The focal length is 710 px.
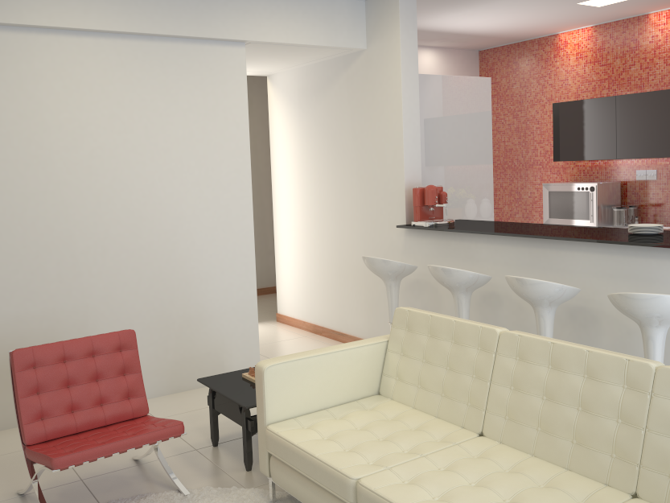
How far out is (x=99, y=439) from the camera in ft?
12.0

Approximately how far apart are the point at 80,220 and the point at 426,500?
11.2 feet

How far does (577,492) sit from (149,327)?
358 cm

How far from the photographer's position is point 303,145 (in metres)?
7.32

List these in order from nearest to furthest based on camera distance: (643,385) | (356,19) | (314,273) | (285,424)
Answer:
(643,385) → (285,424) → (356,19) → (314,273)

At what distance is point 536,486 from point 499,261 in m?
2.57

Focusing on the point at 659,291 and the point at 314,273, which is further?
the point at 314,273

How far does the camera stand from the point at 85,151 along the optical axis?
5.08 metres

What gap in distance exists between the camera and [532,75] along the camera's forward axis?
8665 millimetres

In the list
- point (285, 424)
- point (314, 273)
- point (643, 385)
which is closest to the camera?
point (643, 385)

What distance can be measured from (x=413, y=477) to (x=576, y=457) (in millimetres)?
661

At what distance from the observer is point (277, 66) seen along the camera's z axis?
7.11m

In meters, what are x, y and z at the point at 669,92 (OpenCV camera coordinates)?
(3.24, -1.54, 6.90)

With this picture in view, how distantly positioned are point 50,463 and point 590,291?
3316 mm

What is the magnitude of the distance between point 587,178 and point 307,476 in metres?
6.05

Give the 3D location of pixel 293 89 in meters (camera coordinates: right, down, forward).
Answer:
(-0.43, -1.69, 7.38)

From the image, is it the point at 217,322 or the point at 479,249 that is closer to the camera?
the point at 479,249

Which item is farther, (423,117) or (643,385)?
(423,117)

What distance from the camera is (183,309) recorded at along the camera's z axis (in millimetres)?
5607

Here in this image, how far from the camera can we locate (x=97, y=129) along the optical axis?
512 centimetres

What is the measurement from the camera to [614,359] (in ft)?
9.45

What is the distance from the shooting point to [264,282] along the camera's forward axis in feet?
32.5

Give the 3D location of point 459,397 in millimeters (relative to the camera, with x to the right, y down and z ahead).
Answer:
(606, 711, 3513)
